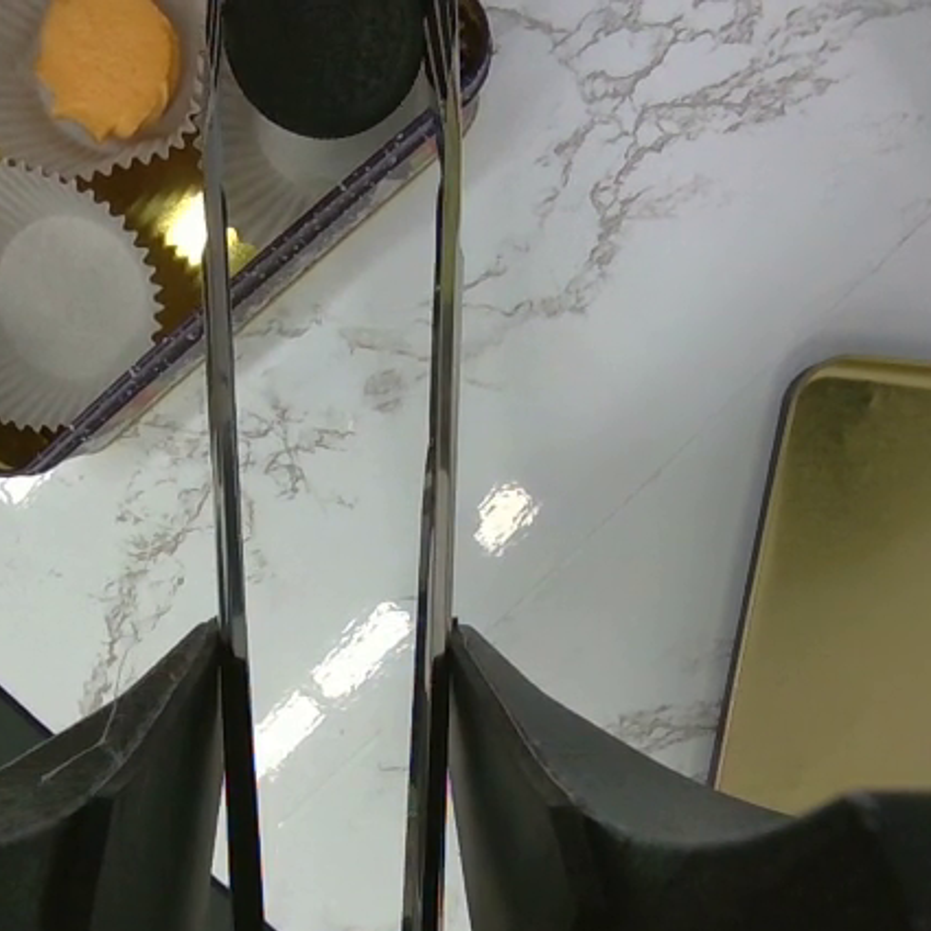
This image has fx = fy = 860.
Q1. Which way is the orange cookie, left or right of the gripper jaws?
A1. left

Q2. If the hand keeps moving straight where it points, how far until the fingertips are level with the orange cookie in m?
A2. 0.166 m

